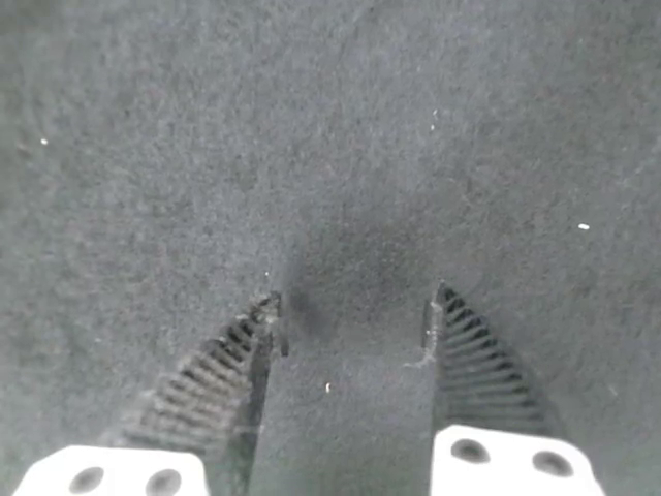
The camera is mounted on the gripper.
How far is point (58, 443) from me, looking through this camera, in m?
0.132 m.
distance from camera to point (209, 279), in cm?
Approximately 12.4 cm.
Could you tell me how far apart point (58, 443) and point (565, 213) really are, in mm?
154 mm
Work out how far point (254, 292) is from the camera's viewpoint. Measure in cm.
It's 12.6 cm away.
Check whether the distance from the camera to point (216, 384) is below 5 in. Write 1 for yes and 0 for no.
1
